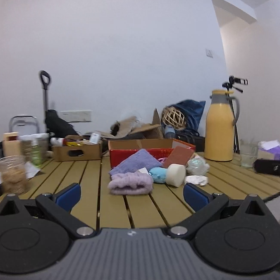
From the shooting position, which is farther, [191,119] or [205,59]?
[205,59]

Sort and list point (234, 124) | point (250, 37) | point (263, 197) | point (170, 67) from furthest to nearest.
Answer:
point (250, 37) > point (170, 67) > point (234, 124) > point (263, 197)

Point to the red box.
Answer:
[151,151]

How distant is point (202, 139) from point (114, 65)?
2.970 ft

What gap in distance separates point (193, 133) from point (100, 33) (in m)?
1.171

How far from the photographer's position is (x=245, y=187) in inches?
14.40

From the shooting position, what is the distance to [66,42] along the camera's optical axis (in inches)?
43.37

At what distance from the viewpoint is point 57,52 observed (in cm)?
109.7

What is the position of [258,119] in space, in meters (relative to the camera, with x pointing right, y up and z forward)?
(1.835, 0.328, 1.984)

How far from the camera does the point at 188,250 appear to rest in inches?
1.81

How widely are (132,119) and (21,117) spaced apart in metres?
0.960

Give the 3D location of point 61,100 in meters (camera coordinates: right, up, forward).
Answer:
(-0.636, 0.328, 1.169)

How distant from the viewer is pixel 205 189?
1.260ft

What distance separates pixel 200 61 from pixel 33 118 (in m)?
1.634

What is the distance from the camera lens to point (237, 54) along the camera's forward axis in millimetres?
2217

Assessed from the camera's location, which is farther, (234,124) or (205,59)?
(205,59)

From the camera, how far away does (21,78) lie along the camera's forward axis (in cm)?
104.3

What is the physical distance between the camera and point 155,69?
1307 mm
